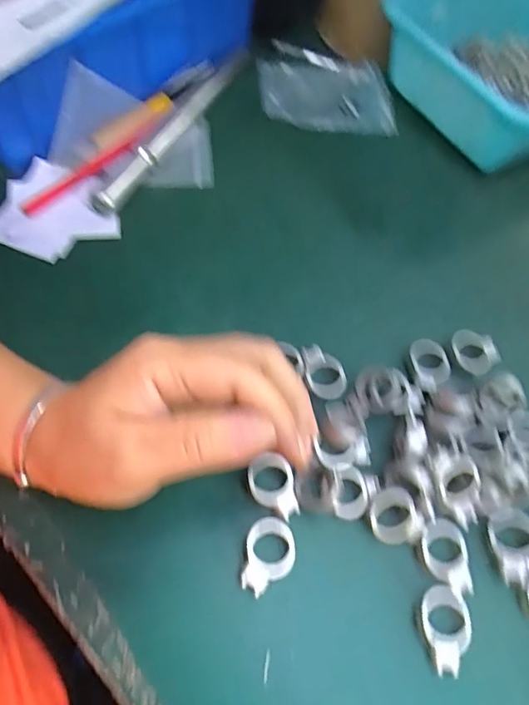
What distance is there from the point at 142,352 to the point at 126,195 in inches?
8.43

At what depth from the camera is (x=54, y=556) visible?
24.4cm

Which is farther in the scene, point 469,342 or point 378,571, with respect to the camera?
point 469,342

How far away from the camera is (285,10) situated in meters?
0.440

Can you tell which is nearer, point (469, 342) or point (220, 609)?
point (220, 609)

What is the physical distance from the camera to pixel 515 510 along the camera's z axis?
0.267 m

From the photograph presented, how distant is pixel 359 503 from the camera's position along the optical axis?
0.865 feet

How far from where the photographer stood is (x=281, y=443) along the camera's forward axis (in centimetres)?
18.0

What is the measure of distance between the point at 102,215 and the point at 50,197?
0.039 meters

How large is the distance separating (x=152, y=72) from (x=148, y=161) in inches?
3.30

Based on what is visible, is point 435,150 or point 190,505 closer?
point 190,505

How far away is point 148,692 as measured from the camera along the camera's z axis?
0.223m

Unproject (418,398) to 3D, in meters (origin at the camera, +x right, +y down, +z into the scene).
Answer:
(0.098, 0.029, 0.304)

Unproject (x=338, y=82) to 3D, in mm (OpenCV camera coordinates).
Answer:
(69, -249, 440)

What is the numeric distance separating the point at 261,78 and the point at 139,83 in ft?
0.354

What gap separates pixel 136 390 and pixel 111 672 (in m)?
0.145

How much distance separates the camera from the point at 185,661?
242 mm

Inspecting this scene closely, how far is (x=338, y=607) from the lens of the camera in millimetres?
256

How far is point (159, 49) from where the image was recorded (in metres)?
0.378

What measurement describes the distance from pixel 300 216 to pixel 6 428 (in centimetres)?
25.8

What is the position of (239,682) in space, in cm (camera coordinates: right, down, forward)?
(-1.3, 16.7, 24.2)

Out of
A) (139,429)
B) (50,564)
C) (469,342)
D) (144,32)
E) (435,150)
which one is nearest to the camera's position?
(139,429)

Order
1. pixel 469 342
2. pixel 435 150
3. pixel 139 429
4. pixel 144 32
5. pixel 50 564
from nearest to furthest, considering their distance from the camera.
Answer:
pixel 139 429
pixel 50 564
pixel 469 342
pixel 144 32
pixel 435 150
